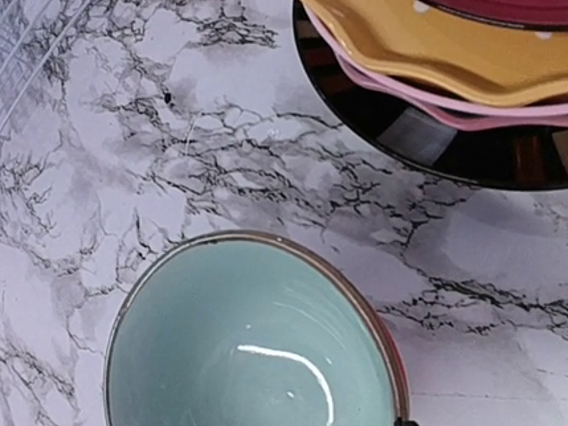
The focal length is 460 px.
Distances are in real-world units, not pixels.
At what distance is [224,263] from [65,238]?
7.99 inches

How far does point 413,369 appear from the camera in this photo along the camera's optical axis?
188 millimetres

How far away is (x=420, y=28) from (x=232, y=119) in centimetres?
12.7

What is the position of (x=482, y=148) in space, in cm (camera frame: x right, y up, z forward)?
(8.0, 2.6, 17.3)

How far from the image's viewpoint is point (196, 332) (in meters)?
0.168

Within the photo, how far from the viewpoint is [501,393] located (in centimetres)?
16.9

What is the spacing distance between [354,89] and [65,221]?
9.02 inches

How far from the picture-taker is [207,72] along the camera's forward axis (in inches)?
10.97

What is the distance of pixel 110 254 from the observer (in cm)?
28.2

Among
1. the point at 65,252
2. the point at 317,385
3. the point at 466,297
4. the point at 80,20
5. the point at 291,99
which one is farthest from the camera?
the point at 80,20

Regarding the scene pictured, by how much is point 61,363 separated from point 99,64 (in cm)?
22.8

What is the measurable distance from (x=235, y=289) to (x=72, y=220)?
199 mm

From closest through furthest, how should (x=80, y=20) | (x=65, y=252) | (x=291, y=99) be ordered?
(x=291, y=99) < (x=65, y=252) < (x=80, y=20)

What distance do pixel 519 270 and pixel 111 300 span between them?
234 mm

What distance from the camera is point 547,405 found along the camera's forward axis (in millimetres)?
159

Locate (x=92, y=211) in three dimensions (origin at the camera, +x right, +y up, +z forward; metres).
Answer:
(-0.133, 0.002, 0.299)

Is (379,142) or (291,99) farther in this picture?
(291,99)

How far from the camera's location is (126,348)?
0.159 meters

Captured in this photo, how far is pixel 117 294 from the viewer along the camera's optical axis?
27.2cm

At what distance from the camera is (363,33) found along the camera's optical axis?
0.170 m

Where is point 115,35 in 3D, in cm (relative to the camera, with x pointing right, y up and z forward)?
(-13.8, 14.3, 33.6)

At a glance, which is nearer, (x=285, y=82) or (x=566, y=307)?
(x=566, y=307)

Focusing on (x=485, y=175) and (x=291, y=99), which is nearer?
(x=485, y=175)
